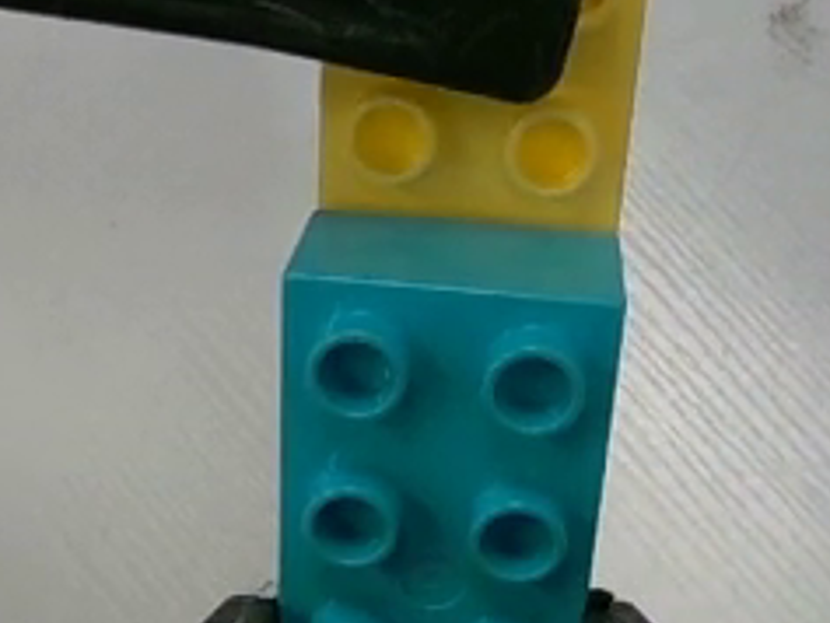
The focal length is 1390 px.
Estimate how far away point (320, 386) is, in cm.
12.8
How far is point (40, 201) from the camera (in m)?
0.383
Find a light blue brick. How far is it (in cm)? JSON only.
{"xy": [439, 512], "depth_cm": 13.4}
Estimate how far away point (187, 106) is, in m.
0.384
